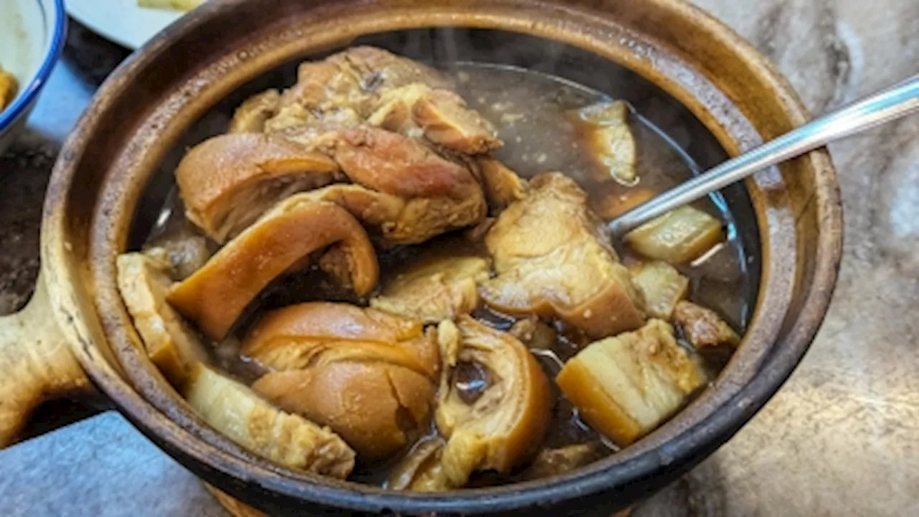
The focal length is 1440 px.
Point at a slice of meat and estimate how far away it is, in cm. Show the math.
Position in the image: (271, 261)
Edges: (174, 305), (357, 222)
Apparent size = √((357 − 174)² + (305 − 222)²) = 201 px
Actual size ≈ 5.2 cm
Distance = focal length × actual size ÷ apparent size = 1440 × 5.2 ÷ 201 = 37.3 cm
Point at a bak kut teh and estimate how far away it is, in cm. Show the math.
Position in the image: (435, 277)
Edges: (118, 268), (738, 291)
Apparent size = √((738 − 118)² + (291 − 268)²) = 620 px
Actual size ≈ 16.4 cm
Distance = focal length × actual size ÷ apparent size = 1440 × 16.4 ÷ 620 = 38.1 cm
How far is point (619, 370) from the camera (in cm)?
36.3
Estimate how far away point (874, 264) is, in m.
0.495
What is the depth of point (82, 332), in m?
0.347
